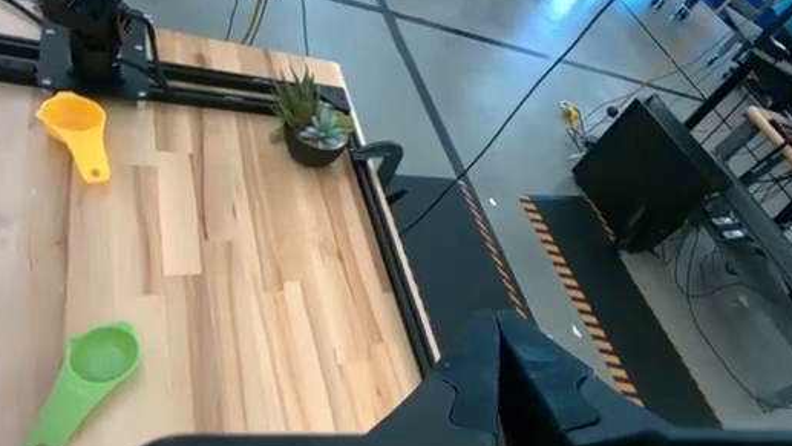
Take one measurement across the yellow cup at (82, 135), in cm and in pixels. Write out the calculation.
Real size: about 6.2 cm
Endpoints: (66, 147), (107, 117)
Apparent size = sqrt((107 - 66)^2 + (147 - 117)^2) = 51 px
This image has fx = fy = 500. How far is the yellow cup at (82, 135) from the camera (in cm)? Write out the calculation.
Depth = focal length * real size / apparent size = 500 * 6.2 / 51 = 60.8 cm
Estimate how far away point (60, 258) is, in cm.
55.3
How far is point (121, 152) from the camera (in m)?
0.668
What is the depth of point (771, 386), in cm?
250.1
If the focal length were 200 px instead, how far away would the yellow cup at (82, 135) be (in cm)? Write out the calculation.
Depth = focal length * real size / apparent size = 200 * 6.2 / 51 = 24.3 cm
